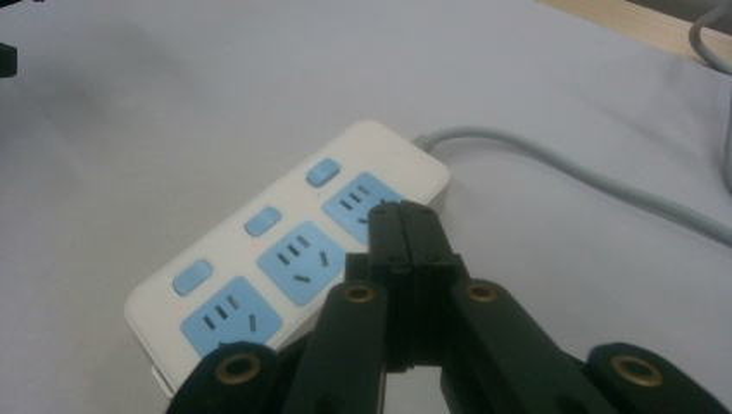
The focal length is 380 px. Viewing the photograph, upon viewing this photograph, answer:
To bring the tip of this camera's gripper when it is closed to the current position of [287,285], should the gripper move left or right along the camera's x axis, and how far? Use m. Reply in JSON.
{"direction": "left", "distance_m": 0.045}

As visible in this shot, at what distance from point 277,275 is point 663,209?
22.7 cm

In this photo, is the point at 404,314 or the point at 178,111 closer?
the point at 404,314

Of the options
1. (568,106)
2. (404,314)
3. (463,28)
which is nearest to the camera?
(404,314)

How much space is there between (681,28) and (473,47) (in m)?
0.190

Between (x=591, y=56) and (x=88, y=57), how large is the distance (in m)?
0.431

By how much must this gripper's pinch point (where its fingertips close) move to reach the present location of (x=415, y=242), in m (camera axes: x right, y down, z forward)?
(0.003, 0.002, -0.021)

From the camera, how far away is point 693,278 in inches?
7.89

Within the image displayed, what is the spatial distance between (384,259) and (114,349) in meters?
0.179

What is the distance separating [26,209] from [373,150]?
0.227m

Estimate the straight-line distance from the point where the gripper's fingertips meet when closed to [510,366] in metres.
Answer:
0.062

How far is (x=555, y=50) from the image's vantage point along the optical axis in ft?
1.022

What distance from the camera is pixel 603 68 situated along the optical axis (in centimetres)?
29.8

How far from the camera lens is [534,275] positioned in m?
0.205

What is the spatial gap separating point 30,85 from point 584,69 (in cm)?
45.4

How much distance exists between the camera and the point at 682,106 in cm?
27.2

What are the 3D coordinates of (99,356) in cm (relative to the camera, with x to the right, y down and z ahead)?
(-13.4, 7.6, 18.8)

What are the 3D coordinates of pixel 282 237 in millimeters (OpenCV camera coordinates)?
(-41, 15, 187)

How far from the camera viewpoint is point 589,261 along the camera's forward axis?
0.208 metres

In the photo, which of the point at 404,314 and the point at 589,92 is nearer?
the point at 404,314

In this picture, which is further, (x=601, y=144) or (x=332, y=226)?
(x=601, y=144)

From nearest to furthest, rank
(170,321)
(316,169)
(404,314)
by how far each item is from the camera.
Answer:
1. (404,314)
2. (170,321)
3. (316,169)

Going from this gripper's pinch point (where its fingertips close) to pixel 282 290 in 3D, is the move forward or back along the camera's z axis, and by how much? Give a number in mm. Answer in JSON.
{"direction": "forward", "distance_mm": 59}

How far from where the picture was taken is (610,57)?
305mm

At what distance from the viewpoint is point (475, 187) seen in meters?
0.238

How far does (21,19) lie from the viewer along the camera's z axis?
0.366m

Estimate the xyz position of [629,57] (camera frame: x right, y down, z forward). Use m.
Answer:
(0.215, -0.122, 0.304)
